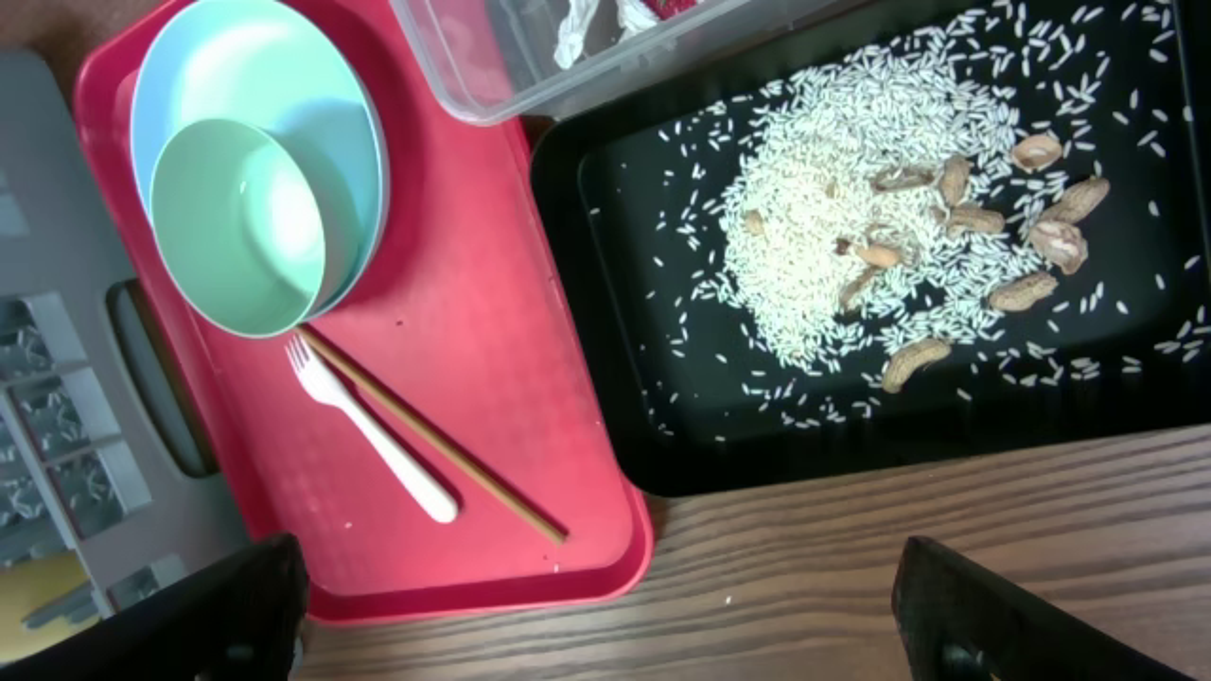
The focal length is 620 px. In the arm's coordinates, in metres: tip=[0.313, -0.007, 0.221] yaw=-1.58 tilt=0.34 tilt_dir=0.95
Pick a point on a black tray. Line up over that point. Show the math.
Black tray: pixel (602, 199)
Where the gripper would land: (729, 307)
Gap right in the picture ≈ -0.067 m
Gap up in the picture ≈ 0.052 m
Picture right, in the arm's axes = (cos(yaw), sin(yaw)) = (cos(-1.58), sin(-1.58)) = (-0.009, -1.000)
Picture up, in the arm's axes = (-sin(yaw), cos(yaw)) = (1.000, -0.009)
Move = gap right × picture right + gap up × picture up = -0.067 × (-0.009, -1.000) + 0.052 × (1.000, -0.009) = (0.053, 0.067) m
Goal = tip + move = (0.313, -0.007) + (0.053, 0.067) = (0.366, 0.060) m
Length of the move = √(0.053² + 0.067²) = 0.085 m
Lined up already (within 0.02 m)? 0.085 ≥ 0.02, so no
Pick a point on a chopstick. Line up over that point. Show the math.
Chopstick: pixel (343, 366)
Where the gripper would land: (729, 307)
Gap right in the picture ≈ -0.236 m
Gap up in the picture ≈ -0.050 m
Picture right, in the arm's axes = (cos(yaw), sin(yaw)) = (cos(-1.58), sin(-1.58)) = (-0.009, -1.000)
Picture up, in the arm's axes = (-sin(yaw), cos(yaw)) = (1.000, -0.009)
Move = gap right × picture right + gap up × picture up = -0.236 × (-0.009, -1.000) + (-0.050) × (1.000, -0.009) = (-0.048, 0.236) m
Goal = tip + move = (0.313, -0.007) + (-0.048, 0.236) = (0.265, 0.229) m
Length of the move = √((-0.048)² + 0.236²) = 0.241 m
Lined up already (within 0.02 m)? 0.241 ≥ 0.02, so no
